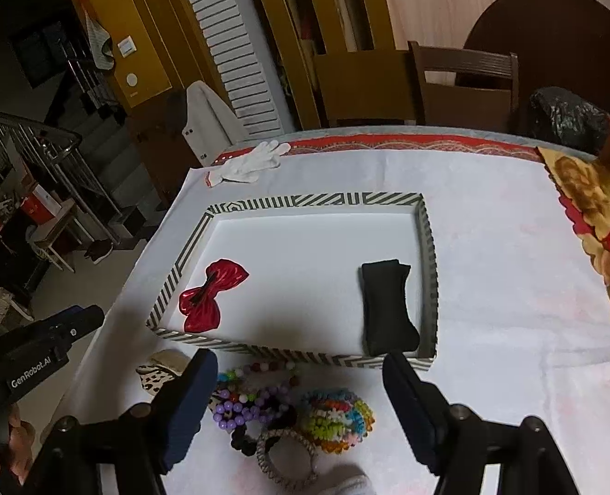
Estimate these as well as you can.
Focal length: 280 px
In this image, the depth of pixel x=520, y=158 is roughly 0.430 meters.
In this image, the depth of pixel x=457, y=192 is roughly 0.394 meters.
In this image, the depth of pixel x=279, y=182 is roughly 0.511 meters.
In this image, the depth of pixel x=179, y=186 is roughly 1.173 meters.
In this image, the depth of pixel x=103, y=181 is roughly 2.030 meters.
